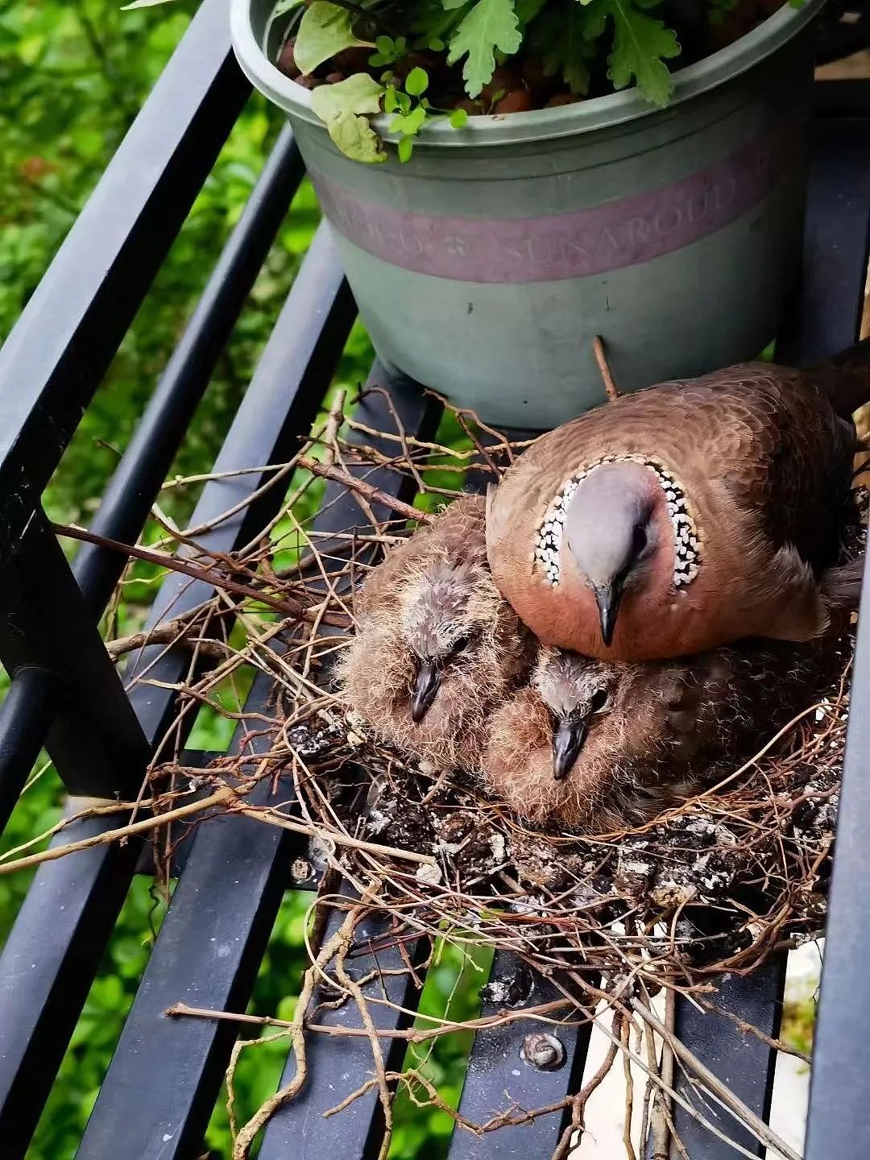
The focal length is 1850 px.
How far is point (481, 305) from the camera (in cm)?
79.1
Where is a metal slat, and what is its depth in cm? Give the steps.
Location: (188, 372)
Opposite edges: (87, 602), (292, 136)
Size in the image = √((292 - 87)² + (602 - 136)²) = 509 px
Physical size ≈ 23.0 cm
Distance = focal length · physical size / size in the image = 1850 · 23.0 / 509 = 83.6 cm
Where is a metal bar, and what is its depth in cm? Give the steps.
Location: (248, 448)
Opposite edges: (140, 719), (329, 232)
Size in the image = √((329 - 140)² + (719 - 232)²) = 522 px
Physical size ≈ 25.6 cm
Distance = focal length · physical size / size in the image = 1850 · 25.6 / 522 = 90.7 cm
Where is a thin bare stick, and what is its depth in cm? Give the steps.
Location: (200, 574)
Opposite edges: (53, 524), (345, 625)
Size in the image = √((345 - 53)² + (625 - 524)²) = 309 px
Physical size ≈ 13.7 cm
Distance = focal length · physical size / size in the image = 1850 · 13.7 / 309 = 82.0 cm
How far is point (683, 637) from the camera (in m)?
0.734
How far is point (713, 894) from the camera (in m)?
0.732
